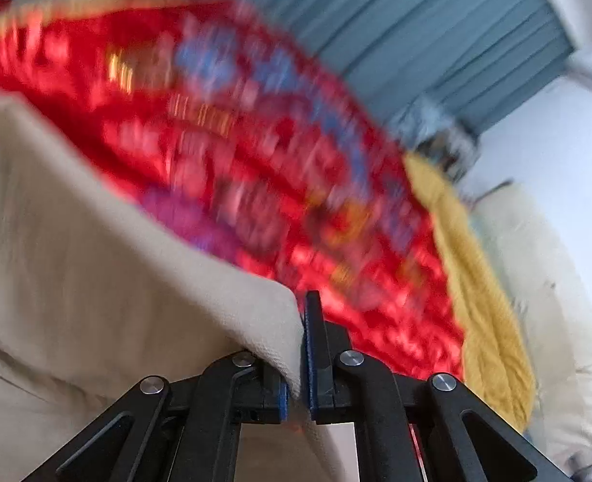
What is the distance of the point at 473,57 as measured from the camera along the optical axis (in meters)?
1.67

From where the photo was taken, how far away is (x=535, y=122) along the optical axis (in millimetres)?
1734

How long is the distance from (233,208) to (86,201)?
0.27 m

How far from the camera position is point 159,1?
0.53 metres

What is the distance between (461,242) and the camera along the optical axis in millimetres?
1097

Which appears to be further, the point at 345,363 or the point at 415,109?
the point at 415,109

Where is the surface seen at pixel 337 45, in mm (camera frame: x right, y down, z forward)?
(301, -1402, 1800)

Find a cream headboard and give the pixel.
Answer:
[558,299]

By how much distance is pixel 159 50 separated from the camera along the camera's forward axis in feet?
1.39

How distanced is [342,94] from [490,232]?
1046 millimetres

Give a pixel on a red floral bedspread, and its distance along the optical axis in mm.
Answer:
(249, 154), 413 mm

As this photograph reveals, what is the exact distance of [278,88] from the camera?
71.8cm

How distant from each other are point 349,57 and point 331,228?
1907 mm

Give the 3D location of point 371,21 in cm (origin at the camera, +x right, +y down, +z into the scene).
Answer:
(54.2, -154.6, 164.1)

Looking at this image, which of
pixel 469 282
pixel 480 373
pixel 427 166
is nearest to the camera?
pixel 480 373

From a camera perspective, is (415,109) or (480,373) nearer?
(480,373)

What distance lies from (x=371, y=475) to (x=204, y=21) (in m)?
0.94

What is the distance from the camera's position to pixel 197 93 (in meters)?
0.44

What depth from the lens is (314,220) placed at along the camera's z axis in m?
0.47
